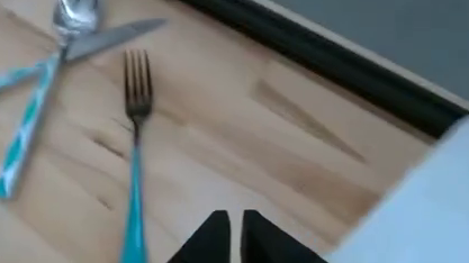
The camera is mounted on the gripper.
<question>How far should the end effector advance along its axis to be level with the lone fork @ <136, 152>?</question>
<answer>It's 16.2 cm.</answer>
<question>Compute the lateral displacement of the lone fork @ <136, 152> from the center of the fingertips.</question>
<answer>Maybe 6.0 cm left.</answer>
